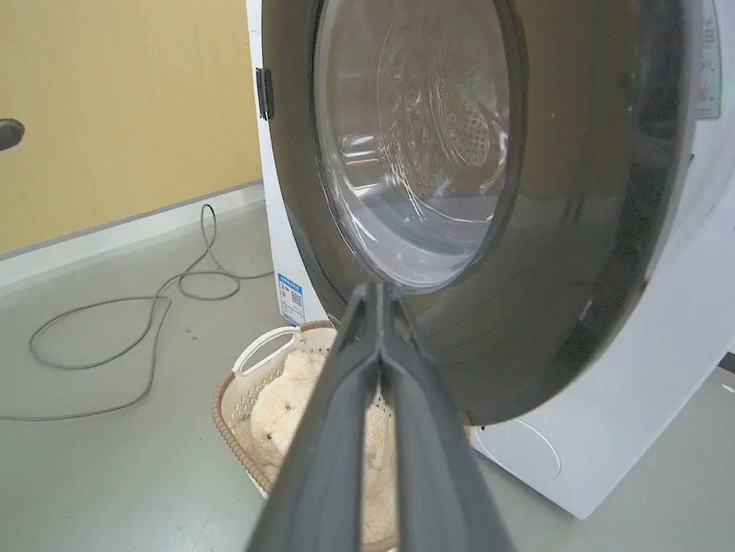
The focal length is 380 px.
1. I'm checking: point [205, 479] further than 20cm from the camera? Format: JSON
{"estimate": true}
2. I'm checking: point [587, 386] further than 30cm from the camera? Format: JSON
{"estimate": true}
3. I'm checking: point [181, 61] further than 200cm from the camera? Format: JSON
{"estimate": false}
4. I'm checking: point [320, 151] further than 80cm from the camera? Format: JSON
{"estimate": false}
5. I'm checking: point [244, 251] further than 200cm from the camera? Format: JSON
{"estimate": false}
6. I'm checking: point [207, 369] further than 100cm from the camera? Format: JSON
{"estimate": false}
